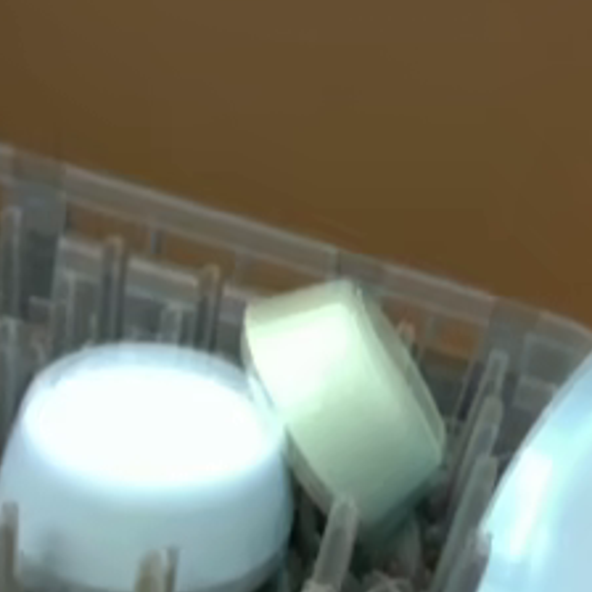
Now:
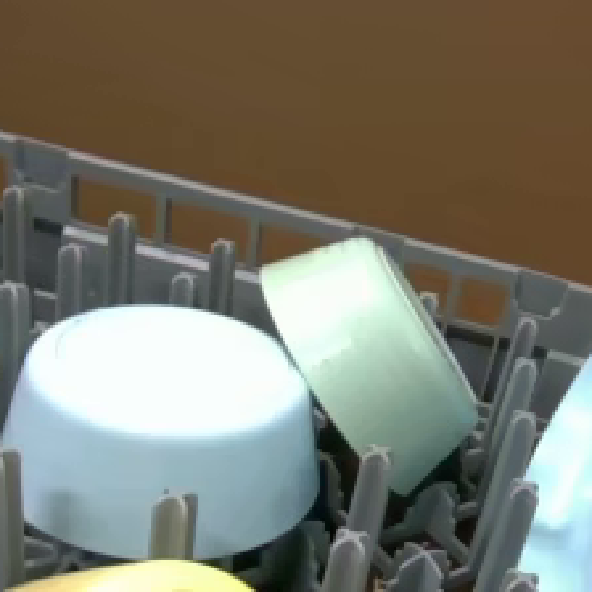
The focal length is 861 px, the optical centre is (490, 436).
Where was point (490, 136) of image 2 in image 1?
[474, 162]
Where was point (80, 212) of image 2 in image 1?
[74, 228]
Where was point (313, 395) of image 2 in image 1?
[289, 439]
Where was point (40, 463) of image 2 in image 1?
[35, 510]
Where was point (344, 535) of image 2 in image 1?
[311, 587]
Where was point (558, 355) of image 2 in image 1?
[530, 381]
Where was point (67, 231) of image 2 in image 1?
[61, 243]
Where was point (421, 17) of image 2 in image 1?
[411, 46]
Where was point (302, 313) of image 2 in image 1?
[282, 364]
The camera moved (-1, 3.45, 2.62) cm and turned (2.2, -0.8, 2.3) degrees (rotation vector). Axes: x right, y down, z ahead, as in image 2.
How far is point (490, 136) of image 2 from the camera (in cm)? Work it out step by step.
Match in image 1: (474, 162)
Lens distortion: small
Without the rotation = (474, 162) rotated by (-2.2, 0.8, -2.3) degrees = (476, 199)
Parallax in y = 199 - 136 = 63 px
Pixels from centre = 199 - 436 = -237 px
Depth = (focal length * move down - pixels from centre * move ahead) / parallax = (861 * 3.45 - (-237) * 2.62) / 63 = (2970.45 - (-620.94)) / 63 = 3591.39 / 63 = 57.0 cm
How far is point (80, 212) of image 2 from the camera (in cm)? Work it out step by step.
Match in image 1: (74, 228)
Lens distortion: small
Without the rotation = (74, 228) rotated by (-2.2, 0.8, -2.3) degrees = (85, 280)
Parallax in y = 280 - 212 = 68 px
Pixels from centre = 280 - 436 = -156 px
Depth = (focal length * move down - pixels from centre * move ahead) / parallax = (861 * 3.45 - (-156) * 2.62) / 68 = (2970.45 - (-408.72)) / 68 = 3379.17 / 68 = 49.7 cm
